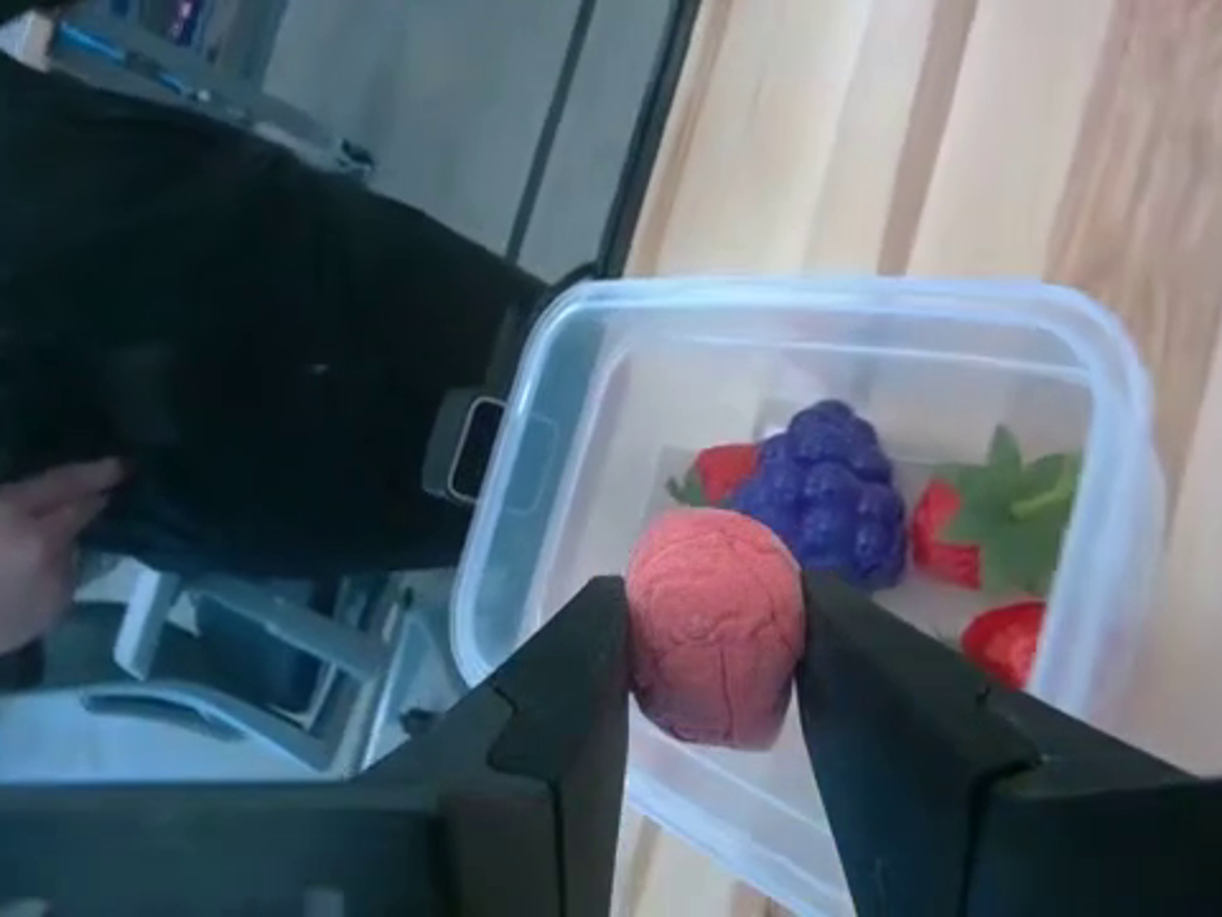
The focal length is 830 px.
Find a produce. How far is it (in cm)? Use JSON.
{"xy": [994, 508], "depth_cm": 19.9}
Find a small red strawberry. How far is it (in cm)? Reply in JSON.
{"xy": [726, 462], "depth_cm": 25.7}
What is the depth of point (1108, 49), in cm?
23.5
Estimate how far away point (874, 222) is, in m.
0.28
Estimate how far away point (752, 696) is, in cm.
9.5
